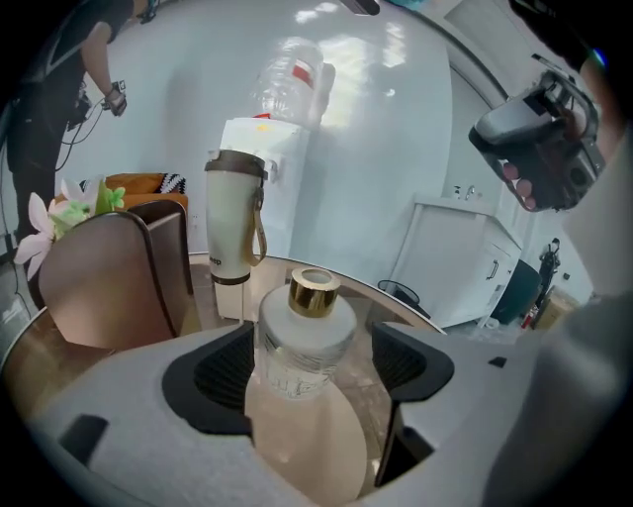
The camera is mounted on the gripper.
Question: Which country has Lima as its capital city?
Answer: Peru

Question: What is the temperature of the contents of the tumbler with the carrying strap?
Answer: The temperature of the tumbler's contents cannot be determined from the photo.

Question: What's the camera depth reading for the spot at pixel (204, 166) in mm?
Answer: 651

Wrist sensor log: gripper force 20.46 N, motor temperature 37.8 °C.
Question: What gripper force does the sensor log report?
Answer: The reported gripper force is 20.46 N.

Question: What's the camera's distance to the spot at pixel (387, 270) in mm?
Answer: 987

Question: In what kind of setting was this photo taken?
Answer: The photo was taken indoors, in a room with pale walls and a white cabinet.

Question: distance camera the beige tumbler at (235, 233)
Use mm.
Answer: 187

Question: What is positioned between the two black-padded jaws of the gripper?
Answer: A clear glass bottle with a gold-coloured collar is positioned between the jaws.

